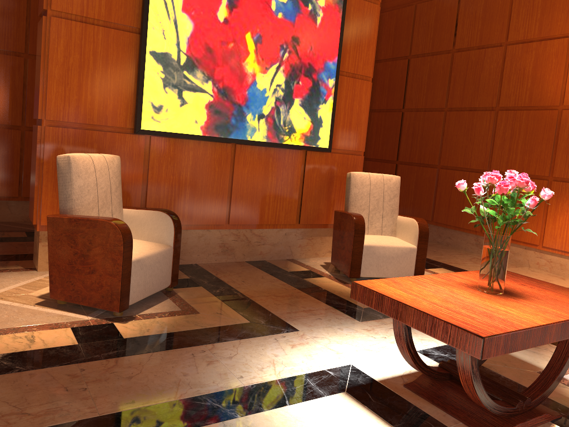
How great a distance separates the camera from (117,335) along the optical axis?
2762 millimetres

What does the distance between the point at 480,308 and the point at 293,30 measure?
131 inches

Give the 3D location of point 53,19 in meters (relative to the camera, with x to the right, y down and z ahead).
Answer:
(-1.70, -1.28, 3.61)

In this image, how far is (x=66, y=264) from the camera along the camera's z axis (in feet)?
10.1

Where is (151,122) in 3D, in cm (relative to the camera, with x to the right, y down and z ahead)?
(-109, -58, 403)

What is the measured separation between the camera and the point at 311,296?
3845mm

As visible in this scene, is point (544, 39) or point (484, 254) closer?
point (484, 254)

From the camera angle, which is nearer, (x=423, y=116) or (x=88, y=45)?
(x=88, y=45)

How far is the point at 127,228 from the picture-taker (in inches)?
119

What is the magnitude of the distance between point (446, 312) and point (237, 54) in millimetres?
3113

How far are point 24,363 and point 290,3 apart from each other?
3642 mm

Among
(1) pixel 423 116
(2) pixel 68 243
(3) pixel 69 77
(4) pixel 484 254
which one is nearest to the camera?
(4) pixel 484 254

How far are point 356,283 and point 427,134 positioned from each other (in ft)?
17.3

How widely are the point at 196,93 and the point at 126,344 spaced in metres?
2.27

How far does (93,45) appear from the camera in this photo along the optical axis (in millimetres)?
3776

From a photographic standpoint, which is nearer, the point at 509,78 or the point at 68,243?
the point at 68,243

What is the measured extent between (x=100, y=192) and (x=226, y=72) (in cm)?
162

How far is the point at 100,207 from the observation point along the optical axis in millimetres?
3348

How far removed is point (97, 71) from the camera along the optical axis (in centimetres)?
382

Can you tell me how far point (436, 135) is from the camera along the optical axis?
6.99 meters

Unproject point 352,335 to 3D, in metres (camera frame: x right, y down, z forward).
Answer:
(0.43, 0.89, 3.10)

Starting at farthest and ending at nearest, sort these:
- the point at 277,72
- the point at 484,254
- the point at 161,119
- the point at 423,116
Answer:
the point at 423,116
the point at 277,72
the point at 161,119
the point at 484,254

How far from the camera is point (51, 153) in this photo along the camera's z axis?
3.72 m
